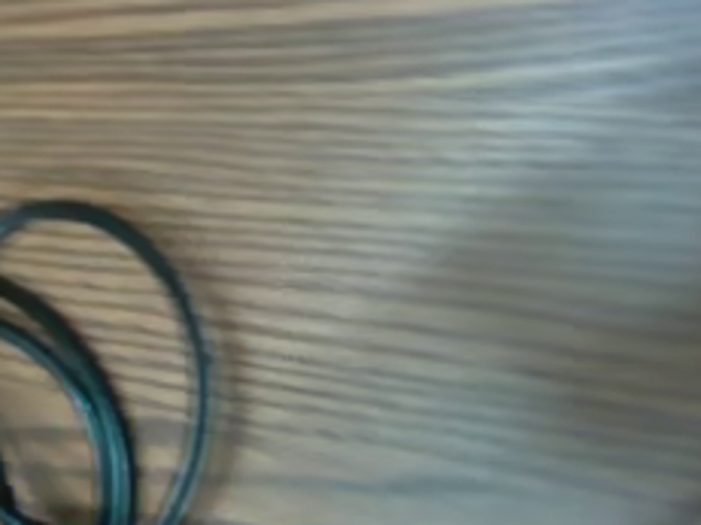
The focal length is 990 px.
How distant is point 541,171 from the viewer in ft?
0.670

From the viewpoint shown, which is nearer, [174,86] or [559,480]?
[559,480]

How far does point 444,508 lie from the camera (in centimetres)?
21.6

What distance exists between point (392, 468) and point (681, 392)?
0.199 ft

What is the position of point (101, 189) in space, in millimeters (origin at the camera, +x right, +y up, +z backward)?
(-63, 18, -242)

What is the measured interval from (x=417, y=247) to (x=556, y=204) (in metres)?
0.029

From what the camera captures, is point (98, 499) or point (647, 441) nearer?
point (647, 441)

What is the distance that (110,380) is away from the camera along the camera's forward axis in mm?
245

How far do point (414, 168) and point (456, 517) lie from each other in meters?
0.075

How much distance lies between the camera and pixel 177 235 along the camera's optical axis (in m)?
0.235

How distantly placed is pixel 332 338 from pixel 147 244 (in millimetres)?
50

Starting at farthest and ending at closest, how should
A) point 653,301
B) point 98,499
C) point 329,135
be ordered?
1. point 98,499
2. point 329,135
3. point 653,301

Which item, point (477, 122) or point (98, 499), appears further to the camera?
point (98, 499)

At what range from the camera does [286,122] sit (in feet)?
0.731

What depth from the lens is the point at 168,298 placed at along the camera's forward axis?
23.7cm

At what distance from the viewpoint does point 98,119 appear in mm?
240

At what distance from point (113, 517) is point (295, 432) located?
2.15 inches

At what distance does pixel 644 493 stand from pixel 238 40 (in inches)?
5.05

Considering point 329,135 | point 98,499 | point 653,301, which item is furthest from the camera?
point 98,499

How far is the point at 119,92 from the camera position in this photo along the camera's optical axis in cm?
23.7

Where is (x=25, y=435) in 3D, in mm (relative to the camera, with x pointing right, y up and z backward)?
(-88, -47, -256)

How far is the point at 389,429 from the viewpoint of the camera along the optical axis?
0.220 metres

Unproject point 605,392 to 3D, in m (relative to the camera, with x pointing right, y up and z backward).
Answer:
(0.049, -0.026, -0.203)
